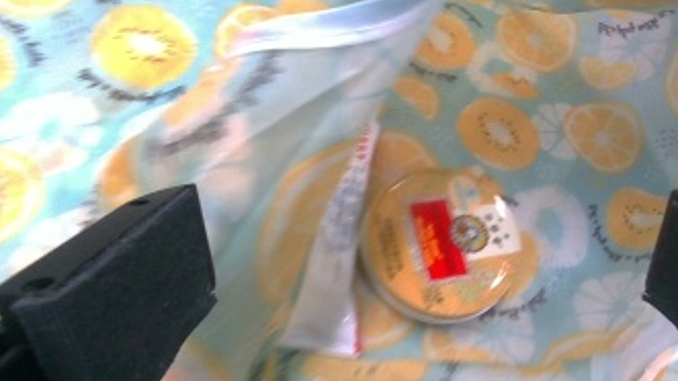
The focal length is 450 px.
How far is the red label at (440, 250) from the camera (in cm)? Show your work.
Physical span ≈ 3.4 cm
Edge pixels: (426, 204), (448, 277)
Span in the image = √((448 − 426)² + (277 − 204)²) = 76 px
Depth = focal length × physical span ÷ span in the image = 450 × 3.4 ÷ 76 = 20.1 cm
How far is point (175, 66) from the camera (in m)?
0.23
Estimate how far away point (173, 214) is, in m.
0.07
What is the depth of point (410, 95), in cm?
24.8
